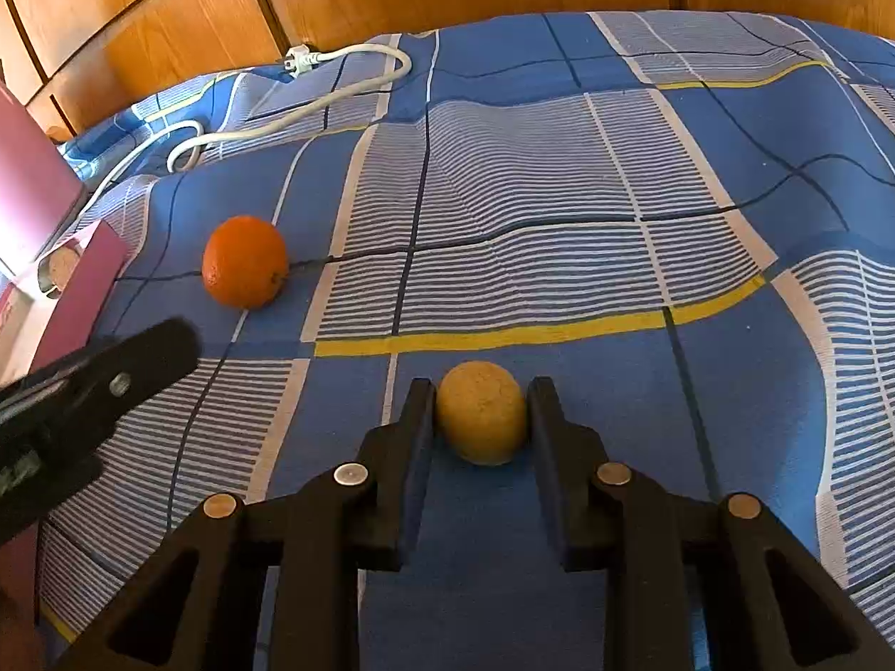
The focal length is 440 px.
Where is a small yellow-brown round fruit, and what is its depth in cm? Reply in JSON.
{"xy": [480, 405], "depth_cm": 10.3}
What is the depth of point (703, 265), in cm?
14.2
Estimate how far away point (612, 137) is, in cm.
19.9
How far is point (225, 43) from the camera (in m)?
0.348
